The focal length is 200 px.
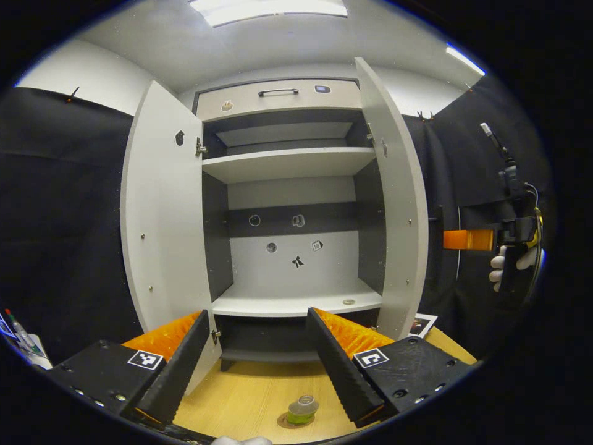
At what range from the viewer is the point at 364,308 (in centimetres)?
46.0

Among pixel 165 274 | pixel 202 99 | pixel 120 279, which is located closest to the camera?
pixel 165 274

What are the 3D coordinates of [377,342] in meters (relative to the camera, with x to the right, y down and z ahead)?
(0.051, 0.076, 0.089)

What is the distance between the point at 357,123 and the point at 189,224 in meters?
0.567

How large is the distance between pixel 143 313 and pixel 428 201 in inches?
51.55

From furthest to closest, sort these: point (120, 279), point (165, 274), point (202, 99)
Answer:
1. point (120, 279)
2. point (202, 99)
3. point (165, 274)

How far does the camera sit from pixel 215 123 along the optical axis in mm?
462

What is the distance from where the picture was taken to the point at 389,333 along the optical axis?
1.190ft

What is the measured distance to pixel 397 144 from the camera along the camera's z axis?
0.331 m

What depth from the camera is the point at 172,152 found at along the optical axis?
31.5 centimetres

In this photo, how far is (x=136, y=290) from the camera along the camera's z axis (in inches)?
7.84

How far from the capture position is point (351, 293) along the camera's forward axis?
1.841ft

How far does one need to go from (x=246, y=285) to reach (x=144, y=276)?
0.483 meters

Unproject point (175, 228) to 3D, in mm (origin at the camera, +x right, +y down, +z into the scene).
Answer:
(-225, 13, 325)

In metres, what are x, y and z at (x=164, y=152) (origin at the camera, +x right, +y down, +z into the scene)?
(-0.236, -0.150, 0.288)

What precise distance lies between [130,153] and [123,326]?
3.168 ft

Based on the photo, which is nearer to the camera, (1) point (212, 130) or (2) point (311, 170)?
(1) point (212, 130)

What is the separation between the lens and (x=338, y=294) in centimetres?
56.7

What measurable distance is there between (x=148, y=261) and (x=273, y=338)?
1.781 ft

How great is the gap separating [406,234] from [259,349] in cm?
56.0

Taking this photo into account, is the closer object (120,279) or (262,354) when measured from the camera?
(262,354)

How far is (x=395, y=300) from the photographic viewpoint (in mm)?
380
